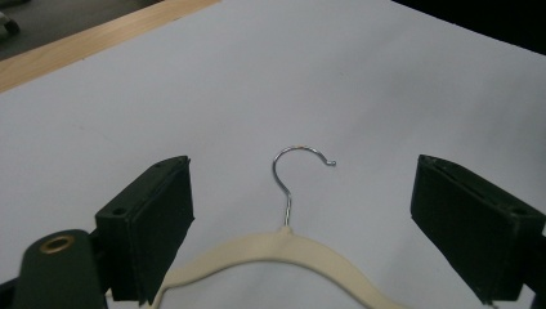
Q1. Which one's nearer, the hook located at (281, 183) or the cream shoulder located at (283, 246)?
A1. The cream shoulder, by the look of it.

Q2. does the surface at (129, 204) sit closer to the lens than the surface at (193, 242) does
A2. Yes

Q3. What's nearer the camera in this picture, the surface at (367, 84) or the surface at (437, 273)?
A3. The surface at (437, 273) is nearer.

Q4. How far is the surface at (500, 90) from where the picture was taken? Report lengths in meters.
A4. 0.304 m from the camera.

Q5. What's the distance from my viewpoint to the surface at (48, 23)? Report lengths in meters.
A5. It's 1.447 m away.

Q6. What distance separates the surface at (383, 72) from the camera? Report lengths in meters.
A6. Depth: 0.317 m.

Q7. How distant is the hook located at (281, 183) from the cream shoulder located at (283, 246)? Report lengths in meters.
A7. It comes to 0.051 m.

